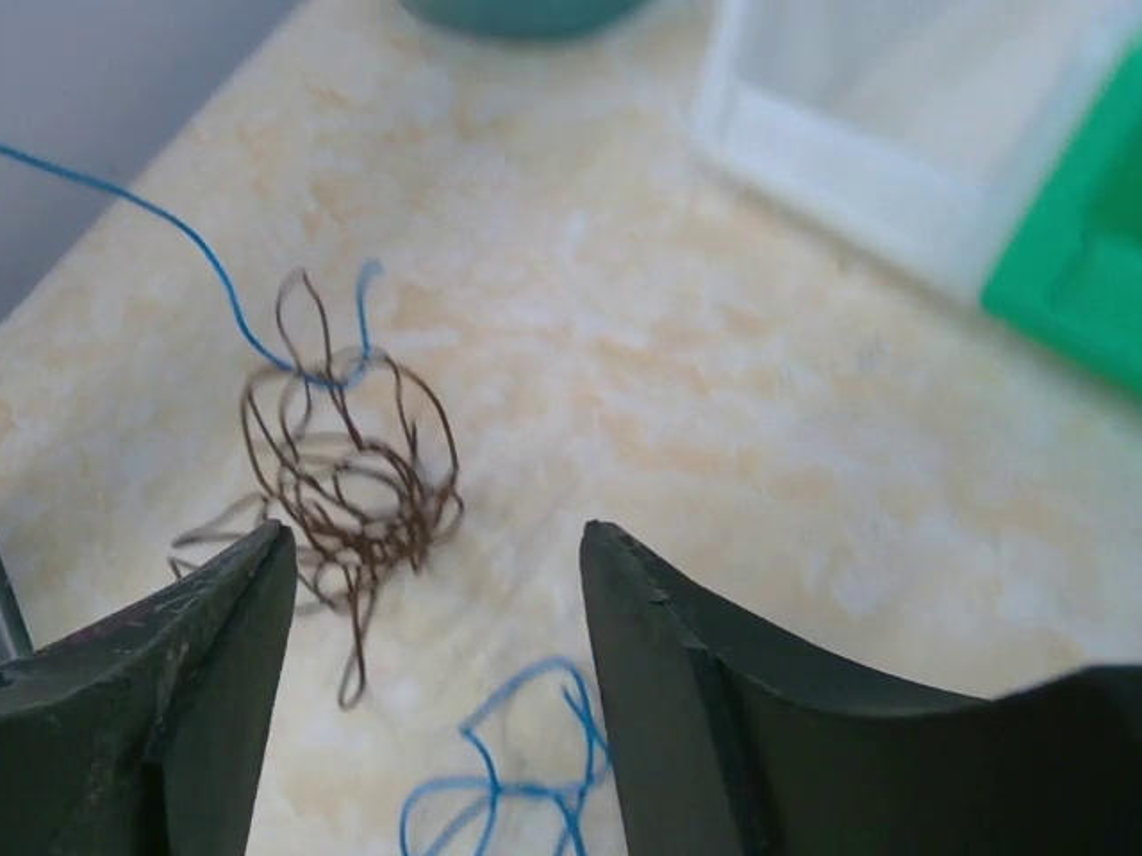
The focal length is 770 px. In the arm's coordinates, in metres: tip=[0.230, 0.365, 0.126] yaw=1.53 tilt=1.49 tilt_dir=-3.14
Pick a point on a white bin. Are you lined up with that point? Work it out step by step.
White bin: pixel (889, 111)
Going straight down, the gripper lands at: (616, 693)
Gap right in the image: about 0.132 m
Gap up in the image: about 0.191 m
Image right, in the arm's axes = (cos(yaw), sin(yaw)) = (cos(1.53), sin(1.53)) = (0.041, 0.999)
Image up, in the arm's axes = (-sin(yaw), cos(yaw)) = (-0.999, 0.041)
Move = gap right * image right + gap up * image up = 0.132 * (0.041, 0.999) + 0.191 * (-0.999, 0.041) = (-0.185, 0.140) m
Target = tip + move = (0.230, 0.365) + (-0.185, 0.140) = (0.045, 0.505) m
Distance to move = sqrt((-0.185)^2 + 0.140^2) = 0.232 m
Lined up (within 0.02 m)? 0.232 >= 0.02, so no
